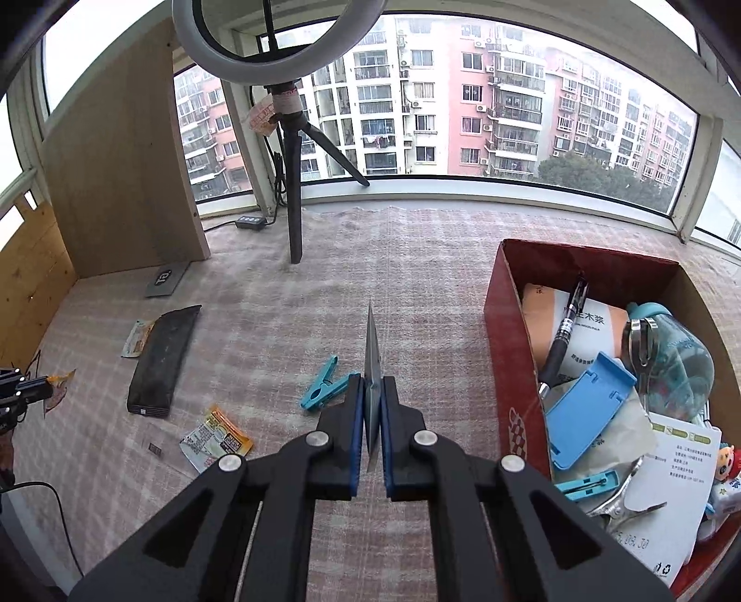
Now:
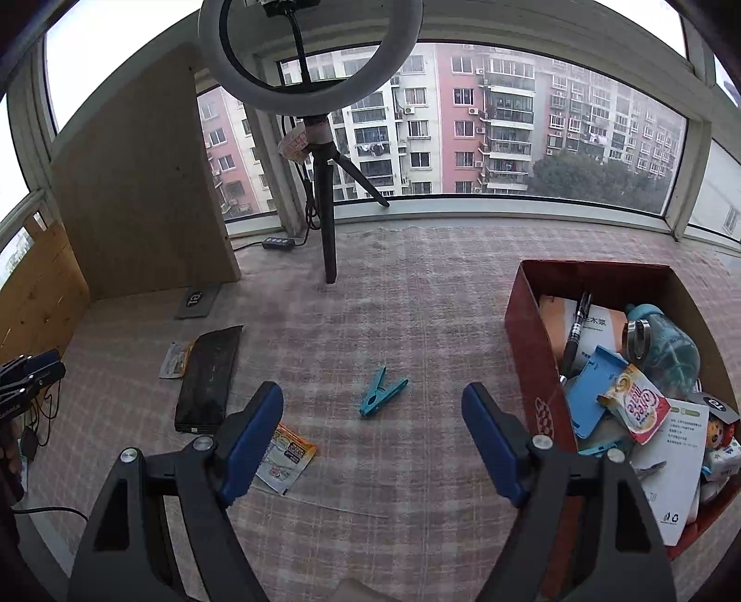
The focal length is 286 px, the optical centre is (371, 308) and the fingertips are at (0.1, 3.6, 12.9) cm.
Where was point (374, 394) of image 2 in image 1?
[319, 387]
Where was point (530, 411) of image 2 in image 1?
[503, 424]
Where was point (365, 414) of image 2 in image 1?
[307, 409]
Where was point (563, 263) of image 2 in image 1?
[554, 246]
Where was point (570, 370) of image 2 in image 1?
[556, 376]
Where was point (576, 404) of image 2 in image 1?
[560, 421]
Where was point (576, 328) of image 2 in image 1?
[567, 324]
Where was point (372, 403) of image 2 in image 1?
[315, 397]
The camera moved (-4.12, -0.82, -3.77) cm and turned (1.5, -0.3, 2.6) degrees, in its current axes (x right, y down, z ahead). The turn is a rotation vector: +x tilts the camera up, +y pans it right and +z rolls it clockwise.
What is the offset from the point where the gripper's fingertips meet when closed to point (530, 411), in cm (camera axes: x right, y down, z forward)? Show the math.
Same point in image 1: (503, 424)
Lens distortion: too large to triangulate
Depth ≈ 22.0 cm
Right of the camera ≈ 14.5 cm
Down from the camera ≈ 9.4 cm
From the fingertips = (right, down, depth) − fingertips = (14.5, 9.4, 22.0) − (0.1, 3.6, 12.9) = (14.4, 5.8, 9.1) cm
Between the fingers? no
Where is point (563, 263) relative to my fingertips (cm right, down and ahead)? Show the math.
Same point in image 1: (554, 246)
Lens distortion: too large to triangulate
Depth ≈ 23.8 cm
Right of the camera ≈ 19.4 cm
Down from the camera ≈ -4.6 cm
From the fingertips = (right, down, depth) − fingertips = (19.4, -4.6, 23.8) − (0.1, 3.6, 12.9) = (19.3, -8.2, 10.9) cm
Between the fingers? no
